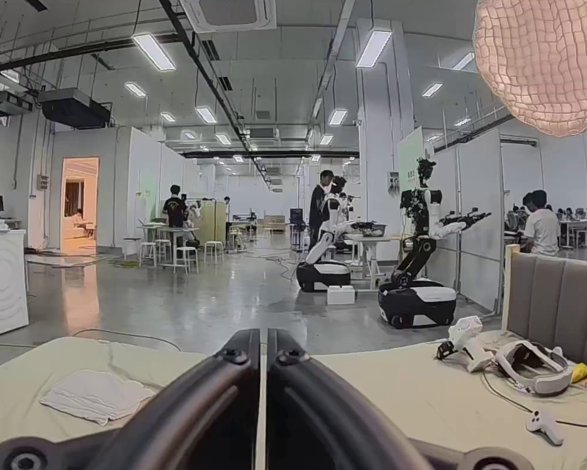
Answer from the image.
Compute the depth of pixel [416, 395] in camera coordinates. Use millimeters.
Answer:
908
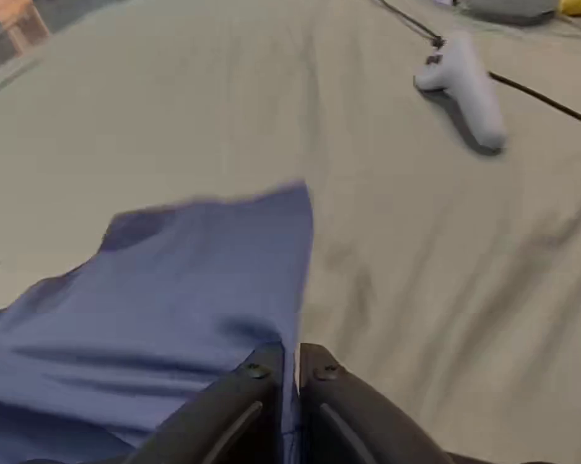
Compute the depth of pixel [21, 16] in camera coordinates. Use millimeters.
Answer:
4056
